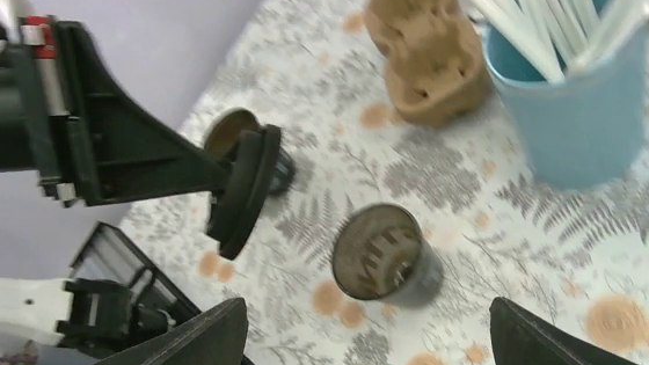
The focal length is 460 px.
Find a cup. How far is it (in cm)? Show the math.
Pixel: (577, 124)
Edge pixels: (506, 108), (643, 106)
Size in the image = sqrt((643 - 506)^2 + (108 - 106)^2) = 137 px
Actual size ≈ 10.6 cm
Depth = focal length * actual size / size in the image = 460 * 10.6 / 137 = 35.6 cm
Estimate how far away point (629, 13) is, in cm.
27.6
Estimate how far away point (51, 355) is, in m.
0.75
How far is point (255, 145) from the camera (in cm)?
26.6
